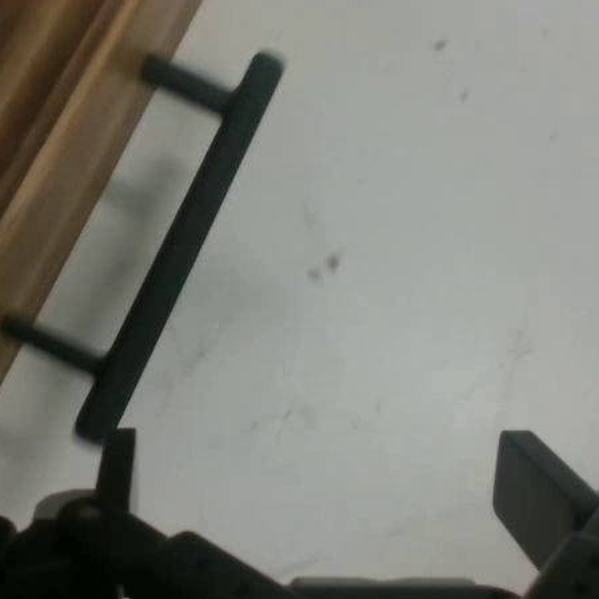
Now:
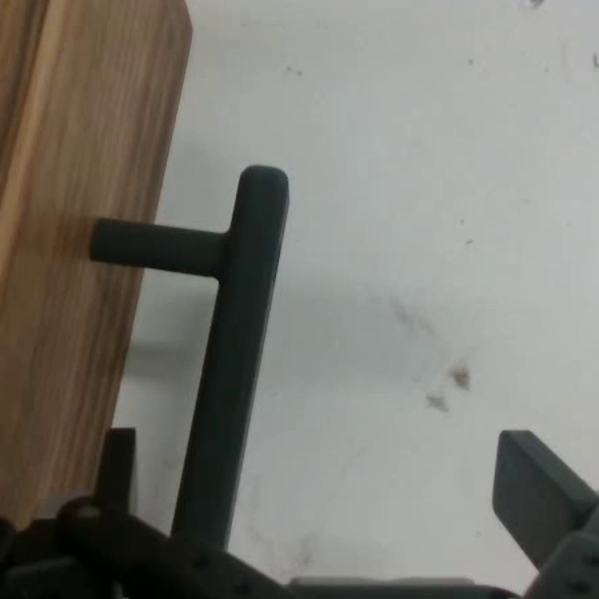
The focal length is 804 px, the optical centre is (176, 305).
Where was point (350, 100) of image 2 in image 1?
[304, 69]
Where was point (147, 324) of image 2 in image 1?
[126, 170]
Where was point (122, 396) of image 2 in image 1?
[94, 213]
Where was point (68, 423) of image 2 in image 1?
[82, 188]
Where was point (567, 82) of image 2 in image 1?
[441, 105]
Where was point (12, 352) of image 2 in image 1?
[100, 93]
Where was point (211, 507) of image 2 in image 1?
[185, 250]
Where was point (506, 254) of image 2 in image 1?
[379, 196]
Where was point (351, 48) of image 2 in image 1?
[313, 37]
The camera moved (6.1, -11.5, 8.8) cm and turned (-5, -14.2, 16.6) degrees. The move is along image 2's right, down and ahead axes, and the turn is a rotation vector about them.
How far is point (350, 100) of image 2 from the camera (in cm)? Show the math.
In image 1: (304, 69)
Lens distortion: small
Without the rotation = (304, 69) rotated by (5, 14.2, -16.6) degrees = (433, -87)
Parallax in y = -87 - 100 = -187 px
Pixels from centre = -87 - 305 = -392 px
Depth = (focal length * move down - pixels from centre * move ahead) / parallax = (804 * (-11.5) - (-392) * 8.8) / (-187) = (-9246 - (-3449.6)) / (-187) = -5796.4 / (-187) = 31.0 cm
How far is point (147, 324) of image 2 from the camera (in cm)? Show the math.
In image 1: (126, 170)
Lens distortion: small
Without the rotation = (126, 170) rotated by (5, 14.2, -16.6) degrees = (277, 87)
Parallax in y = 87 - 324 = -237 px
Pixels from centre = 87 - 305 = -218 px
Depth = (focal length * move down - pixels from centre * move ahead) / parallax = (804 * (-11.5) - (-218) * 8.8) / (-237) = (-9246 - (-1918.4)) / (-237) = -7327.6 / (-237) = 30.9 cm
